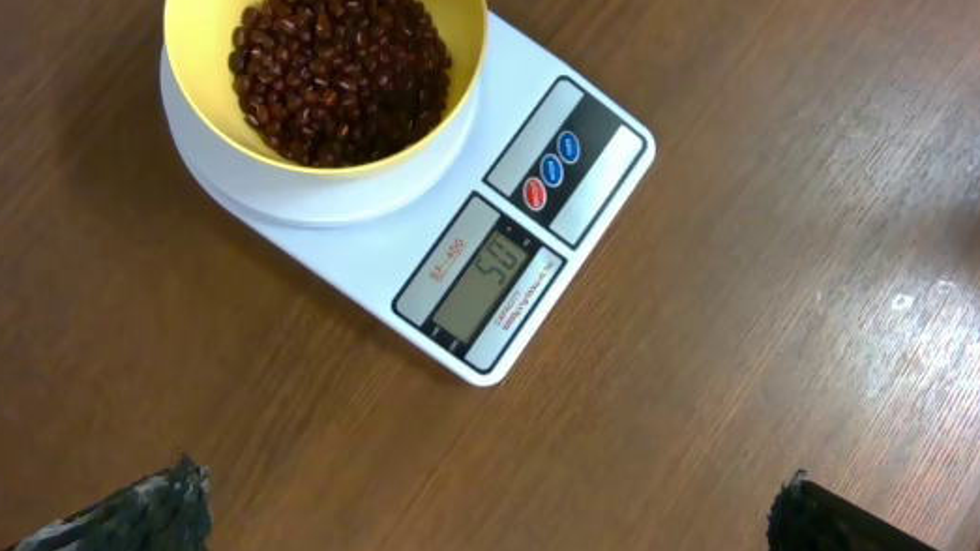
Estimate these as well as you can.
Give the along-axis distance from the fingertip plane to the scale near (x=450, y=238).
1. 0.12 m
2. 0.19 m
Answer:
2.
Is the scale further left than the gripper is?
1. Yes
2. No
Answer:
1.
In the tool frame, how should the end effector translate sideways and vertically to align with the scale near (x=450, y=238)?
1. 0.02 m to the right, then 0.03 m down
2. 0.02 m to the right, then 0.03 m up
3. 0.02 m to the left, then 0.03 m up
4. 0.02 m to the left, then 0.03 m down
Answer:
4.
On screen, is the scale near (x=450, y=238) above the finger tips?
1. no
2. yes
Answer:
2.
